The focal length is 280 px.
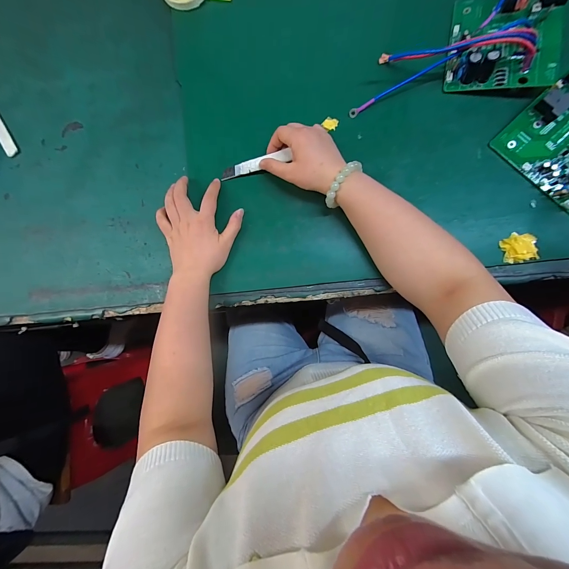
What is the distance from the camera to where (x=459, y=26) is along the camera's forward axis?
420 mm

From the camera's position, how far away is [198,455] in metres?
0.291

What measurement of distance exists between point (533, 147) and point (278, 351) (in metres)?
0.529

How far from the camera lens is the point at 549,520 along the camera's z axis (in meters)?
0.142

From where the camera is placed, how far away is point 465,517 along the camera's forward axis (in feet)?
0.511

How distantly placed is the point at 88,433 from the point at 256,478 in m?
0.774

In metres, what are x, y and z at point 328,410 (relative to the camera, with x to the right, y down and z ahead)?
(0.043, 0.124, 0.271)

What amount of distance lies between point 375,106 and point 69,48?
0.556m

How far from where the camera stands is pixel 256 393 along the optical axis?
1.703 feet

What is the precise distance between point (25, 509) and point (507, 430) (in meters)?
0.805

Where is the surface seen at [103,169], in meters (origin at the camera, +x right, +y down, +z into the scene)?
(-0.304, -0.193, 0.463)

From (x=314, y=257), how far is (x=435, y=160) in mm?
232

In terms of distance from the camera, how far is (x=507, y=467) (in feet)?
0.541

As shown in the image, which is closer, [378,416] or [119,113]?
[378,416]

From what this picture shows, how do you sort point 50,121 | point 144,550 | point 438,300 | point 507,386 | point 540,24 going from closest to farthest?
point 144,550, point 507,386, point 438,300, point 540,24, point 50,121

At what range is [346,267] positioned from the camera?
0.408 m

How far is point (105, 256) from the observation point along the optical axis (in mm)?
443

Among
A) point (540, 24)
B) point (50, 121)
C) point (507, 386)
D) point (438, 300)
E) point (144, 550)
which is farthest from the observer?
point (50, 121)

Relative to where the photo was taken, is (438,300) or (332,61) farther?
(332,61)

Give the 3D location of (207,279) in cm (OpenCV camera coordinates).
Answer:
(-10.9, -0.7, 39.2)

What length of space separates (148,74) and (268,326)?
53.0 centimetres

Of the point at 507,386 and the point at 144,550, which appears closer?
the point at 144,550

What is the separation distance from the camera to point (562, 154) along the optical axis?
0.386 meters
